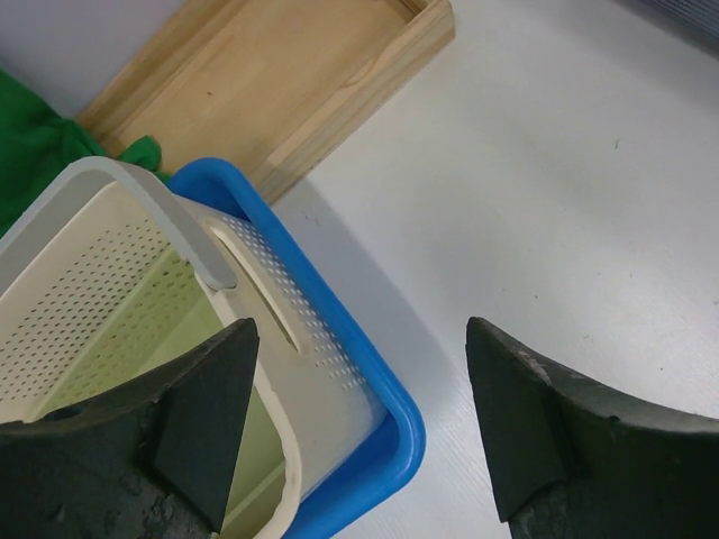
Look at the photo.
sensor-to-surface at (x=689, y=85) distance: 38.4 cm
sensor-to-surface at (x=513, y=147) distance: 42.0 cm
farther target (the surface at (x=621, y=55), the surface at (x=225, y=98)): the surface at (x=225, y=98)
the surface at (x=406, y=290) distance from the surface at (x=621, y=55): 29.7 cm
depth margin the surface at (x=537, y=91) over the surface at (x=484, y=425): 29.4 cm
